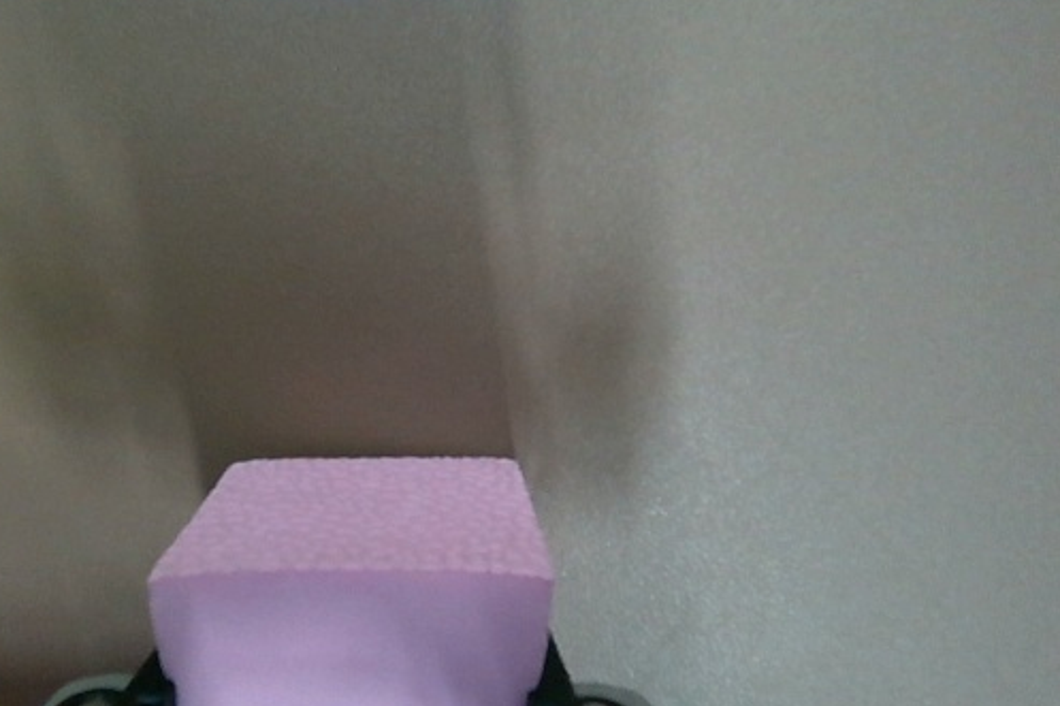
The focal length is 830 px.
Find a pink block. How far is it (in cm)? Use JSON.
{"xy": [352, 608], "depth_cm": 12.1}
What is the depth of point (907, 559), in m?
0.171
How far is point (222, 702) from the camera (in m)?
0.123
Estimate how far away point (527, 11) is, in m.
0.154
